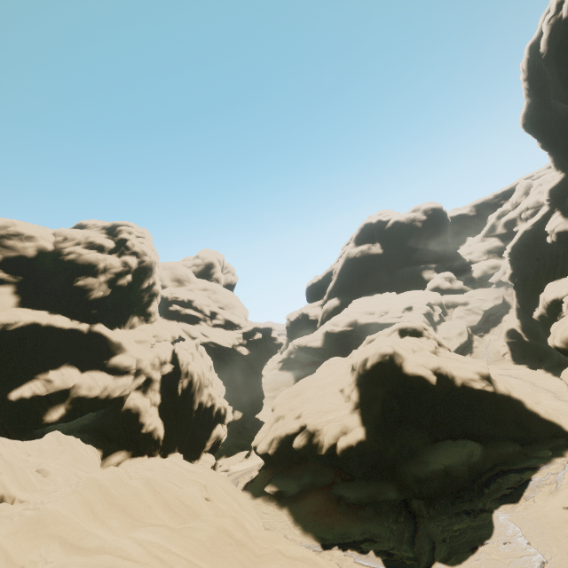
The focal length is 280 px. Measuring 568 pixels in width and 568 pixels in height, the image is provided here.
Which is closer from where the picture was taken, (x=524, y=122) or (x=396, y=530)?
(x=396, y=530)

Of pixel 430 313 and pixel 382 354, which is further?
pixel 430 313

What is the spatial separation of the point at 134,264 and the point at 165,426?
21.0 metres

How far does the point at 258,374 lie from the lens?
58375 millimetres

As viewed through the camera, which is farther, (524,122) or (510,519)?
(524,122)

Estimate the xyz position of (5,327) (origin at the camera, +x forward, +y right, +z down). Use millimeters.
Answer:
(26406, -25870, 4002)

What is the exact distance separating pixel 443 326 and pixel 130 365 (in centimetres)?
5845

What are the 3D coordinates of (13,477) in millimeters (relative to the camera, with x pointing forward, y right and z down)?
(13727, -13062, 9330)

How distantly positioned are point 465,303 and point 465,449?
5268 cm

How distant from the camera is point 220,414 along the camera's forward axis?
39.7 metres

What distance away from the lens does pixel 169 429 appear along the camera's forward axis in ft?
101

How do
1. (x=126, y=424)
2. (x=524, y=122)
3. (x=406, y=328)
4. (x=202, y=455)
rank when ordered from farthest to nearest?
(x=524, y=122)
(x=202, y=455)
(x=406, y=328)
(x=126, y=424)

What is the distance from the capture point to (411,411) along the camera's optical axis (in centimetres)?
2544

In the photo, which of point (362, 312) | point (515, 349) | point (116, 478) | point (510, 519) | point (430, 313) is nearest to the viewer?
point (116, 478)

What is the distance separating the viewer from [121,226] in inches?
1663

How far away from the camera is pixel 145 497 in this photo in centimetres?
893

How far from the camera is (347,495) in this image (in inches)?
896

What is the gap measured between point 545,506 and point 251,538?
21.1m

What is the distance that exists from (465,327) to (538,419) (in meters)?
37.2

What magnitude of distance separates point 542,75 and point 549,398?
40.2 meters

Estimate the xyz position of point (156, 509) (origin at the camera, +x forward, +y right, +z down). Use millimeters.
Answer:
(8719, -3910, 6934)

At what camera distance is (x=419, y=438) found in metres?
24.7

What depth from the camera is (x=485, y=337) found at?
57875mm
